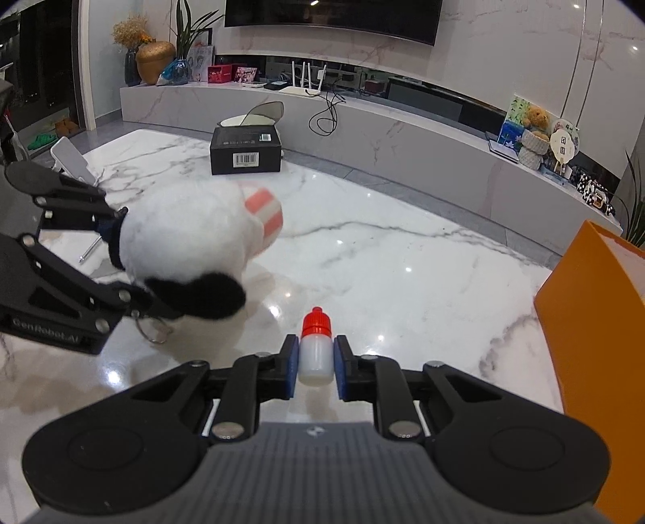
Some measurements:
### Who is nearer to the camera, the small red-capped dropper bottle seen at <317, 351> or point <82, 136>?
The small red-capped dropper bottle seen at <317, 351> is nearer the lens.

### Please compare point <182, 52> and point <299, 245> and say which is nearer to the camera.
Point <299, 245> sits closer.

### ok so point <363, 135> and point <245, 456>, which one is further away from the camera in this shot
Farther: point <363, 135>

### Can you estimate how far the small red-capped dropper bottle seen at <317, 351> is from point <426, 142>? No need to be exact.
About 1321 millimeters.

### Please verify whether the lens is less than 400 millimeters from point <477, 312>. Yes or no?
Yes.

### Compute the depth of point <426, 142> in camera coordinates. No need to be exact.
Around 1203 millimeters.

